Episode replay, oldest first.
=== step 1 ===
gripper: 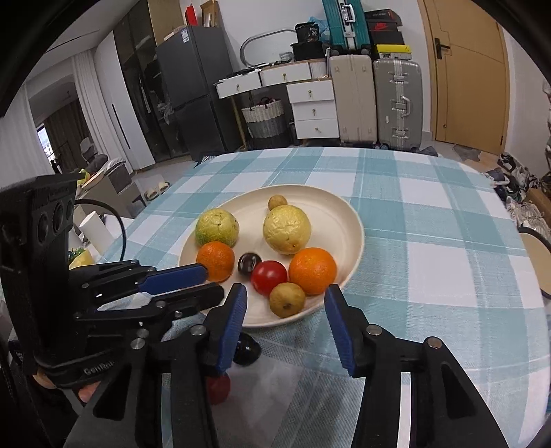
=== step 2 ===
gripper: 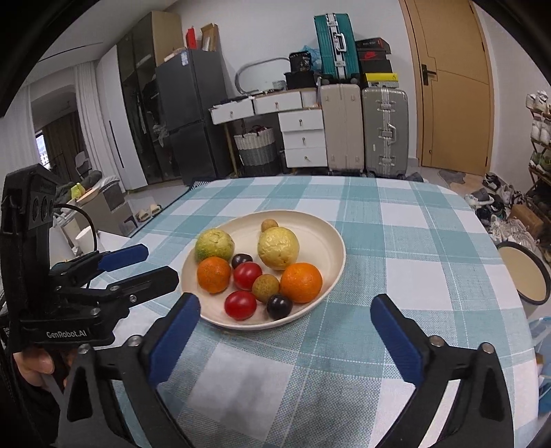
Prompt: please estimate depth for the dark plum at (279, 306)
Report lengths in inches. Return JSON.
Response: {"value_in": 7.1}

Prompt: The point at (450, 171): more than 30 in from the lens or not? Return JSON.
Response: {"value": true}

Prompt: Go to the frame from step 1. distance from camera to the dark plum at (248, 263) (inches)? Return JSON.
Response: {"value_in": 7.6}

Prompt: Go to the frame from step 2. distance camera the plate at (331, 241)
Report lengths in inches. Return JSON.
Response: {"value_in": 9.9}

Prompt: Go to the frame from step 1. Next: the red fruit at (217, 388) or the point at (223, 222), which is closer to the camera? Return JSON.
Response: {"value": "red fruit at (217, 388)"}

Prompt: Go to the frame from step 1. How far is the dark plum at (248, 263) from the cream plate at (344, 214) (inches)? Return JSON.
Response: {"value_in": 4.5}

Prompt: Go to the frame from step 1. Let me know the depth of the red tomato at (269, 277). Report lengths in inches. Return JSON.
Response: {"value_in": 6.6}

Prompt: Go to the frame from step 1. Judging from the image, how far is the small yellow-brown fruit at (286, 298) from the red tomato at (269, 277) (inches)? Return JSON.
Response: {"value_in": 1.0}

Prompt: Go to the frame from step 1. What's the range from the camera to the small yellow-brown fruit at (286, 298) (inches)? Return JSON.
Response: {"value_in": 5.9}

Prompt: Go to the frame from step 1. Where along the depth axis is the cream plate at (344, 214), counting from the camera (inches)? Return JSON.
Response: {"value_in": 8.8}

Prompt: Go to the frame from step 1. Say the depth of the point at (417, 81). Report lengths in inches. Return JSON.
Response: {"value_in": 34.8}

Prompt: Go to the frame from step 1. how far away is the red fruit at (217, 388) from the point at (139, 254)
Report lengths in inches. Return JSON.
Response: {"value_in": 10.4}

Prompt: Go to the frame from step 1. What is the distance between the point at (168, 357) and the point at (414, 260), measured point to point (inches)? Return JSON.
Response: {"value_in": 8.4}

